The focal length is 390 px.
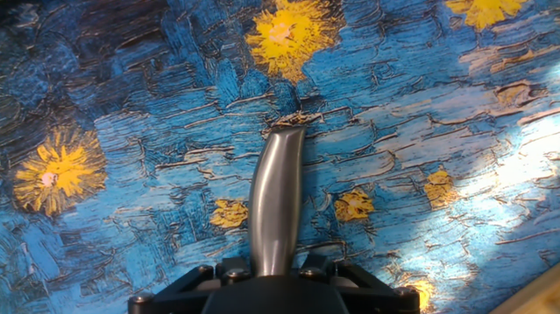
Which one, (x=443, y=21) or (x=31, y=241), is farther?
(x=31, y=241)

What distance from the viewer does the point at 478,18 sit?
0.787ft

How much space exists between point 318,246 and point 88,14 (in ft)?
0.677

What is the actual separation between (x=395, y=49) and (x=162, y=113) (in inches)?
5.95

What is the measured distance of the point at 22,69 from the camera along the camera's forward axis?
0.827ft

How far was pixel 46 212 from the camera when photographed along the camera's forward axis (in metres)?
0.262

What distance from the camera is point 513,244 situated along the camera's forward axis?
254 mm

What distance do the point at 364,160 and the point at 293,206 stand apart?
6.6 centimetres

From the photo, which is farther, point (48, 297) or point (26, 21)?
point (48, 297)

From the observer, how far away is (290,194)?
21.1 cm

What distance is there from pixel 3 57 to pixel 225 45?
0.141 meters

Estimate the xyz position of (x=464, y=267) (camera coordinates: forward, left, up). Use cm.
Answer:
(25.7, -11.9, -7.1)

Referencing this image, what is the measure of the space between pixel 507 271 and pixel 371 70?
0.157 metres

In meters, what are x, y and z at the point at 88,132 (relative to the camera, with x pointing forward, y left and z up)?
(0.255, 0.122, 0.016)

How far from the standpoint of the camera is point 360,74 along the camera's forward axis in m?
0.246

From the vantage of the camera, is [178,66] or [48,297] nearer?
[178,66]

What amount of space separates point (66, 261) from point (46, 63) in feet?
0.425

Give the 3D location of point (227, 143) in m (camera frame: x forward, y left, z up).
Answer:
(0.253, 0.034, 0.009)

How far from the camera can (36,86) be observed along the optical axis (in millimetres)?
253

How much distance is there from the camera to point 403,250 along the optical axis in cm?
25.6

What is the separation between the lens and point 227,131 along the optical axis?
25.2cm
